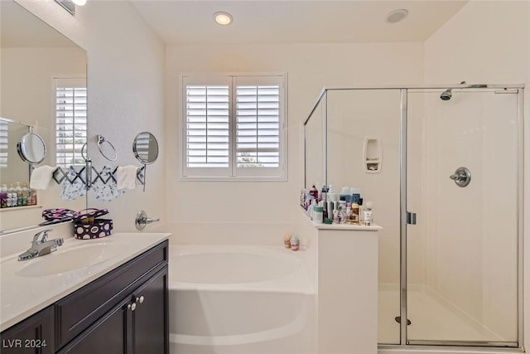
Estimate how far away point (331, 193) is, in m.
1.533
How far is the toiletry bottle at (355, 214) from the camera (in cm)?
148.5
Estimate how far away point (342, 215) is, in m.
1.486
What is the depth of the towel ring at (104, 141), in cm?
161.6
